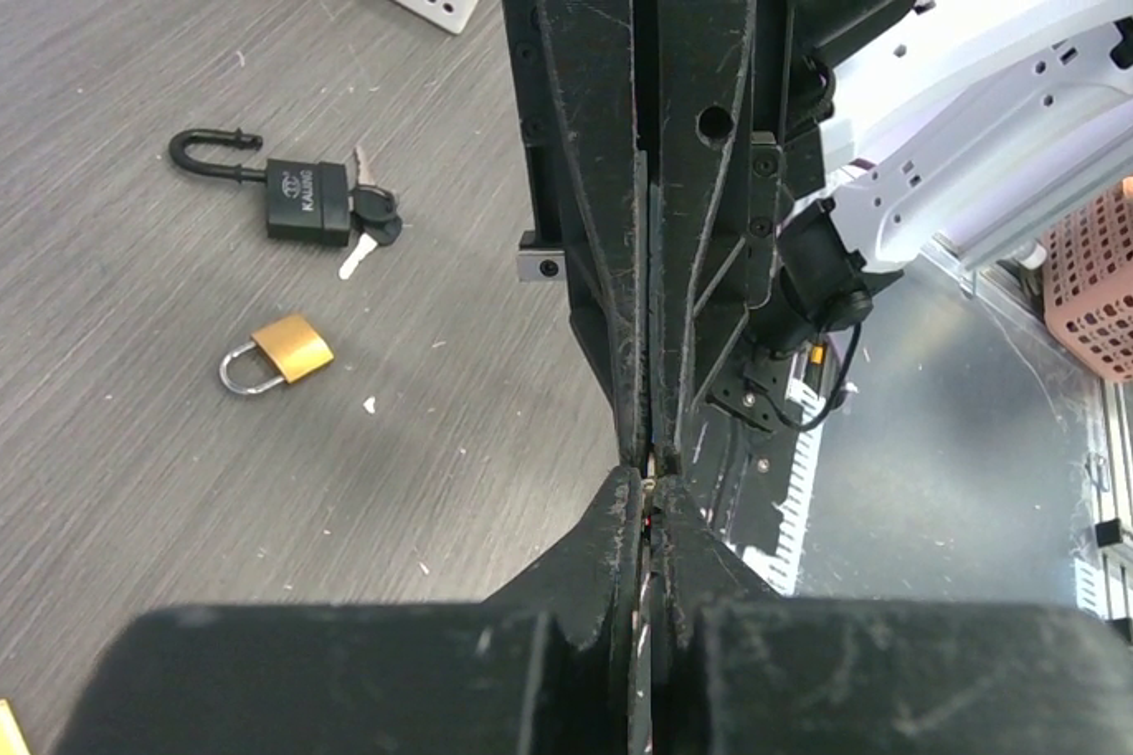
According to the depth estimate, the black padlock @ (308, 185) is 453 millimeters from the camera.
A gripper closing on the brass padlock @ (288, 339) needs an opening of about 33 millimeters.
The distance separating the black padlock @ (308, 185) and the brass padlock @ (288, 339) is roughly 106 millimeters.
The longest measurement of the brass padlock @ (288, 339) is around 57 millimeters.
